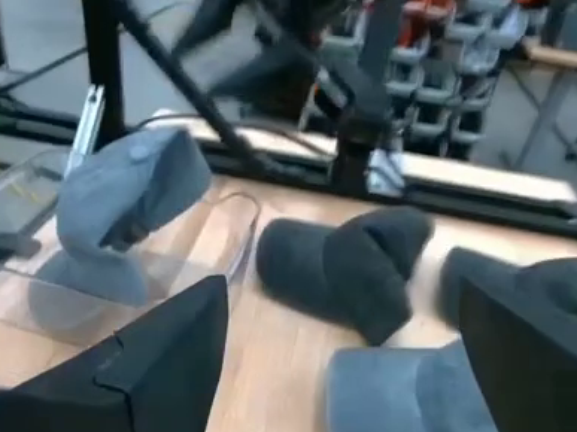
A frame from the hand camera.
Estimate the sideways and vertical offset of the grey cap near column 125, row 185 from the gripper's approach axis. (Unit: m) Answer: left 0.142, down 0.056
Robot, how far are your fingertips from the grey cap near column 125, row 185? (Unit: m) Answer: 0.302
